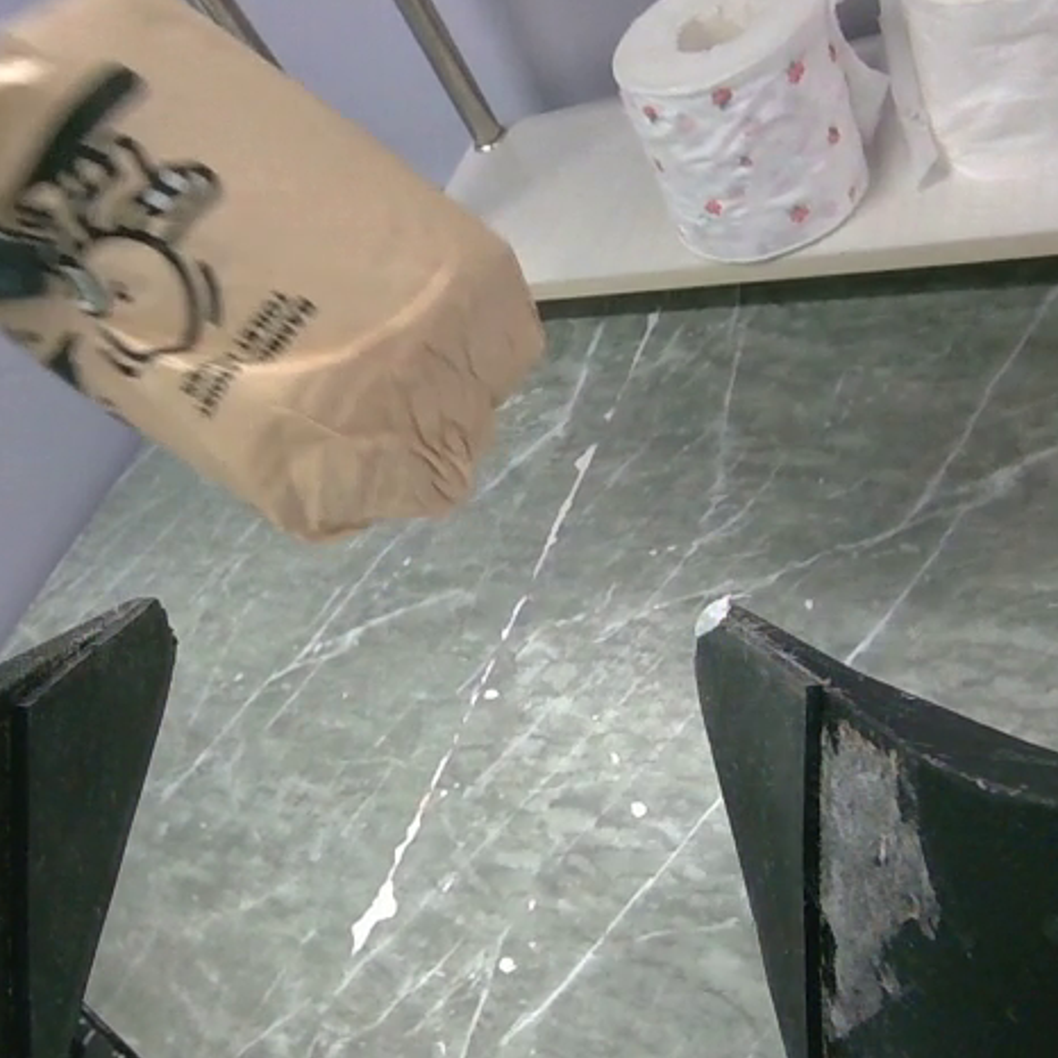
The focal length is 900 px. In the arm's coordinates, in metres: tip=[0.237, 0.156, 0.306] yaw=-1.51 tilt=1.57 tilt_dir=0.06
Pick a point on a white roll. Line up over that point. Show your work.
White roll: at (750, 98)
Going straight down, the gripper lands at: (829, 973)
Error right in the image ≈ 0.083 m (as if seen from straight overhead; perspective puts the point's pixel left of the landing spot)
Error up in the image ≈ 0.340 m
Image right, in the arm's axes = (cos(yaw), sin(yaw)) = (cos(-1.51), sin(-1.51)) = (0.061, -0.998)
Image up, in the arm's axes = (-sin(yaw), cos(yaw)) = (0.998, 0.061)
Move = error right × image right + error up × image up = 0.083 × (0.061, -0.998) + 0.340 × (0.998, 0.061) = (0.344, -0.062) m
Target = tip + move = (0.237, 0.156) + (0.344, -0.062) = (0.581, 0.094) m
Length of the move = √(0.344² + (-0.062)²) = 0.350 m
Lined up already (within 0.02 m)? 0.350 ≥ 0.02, so no
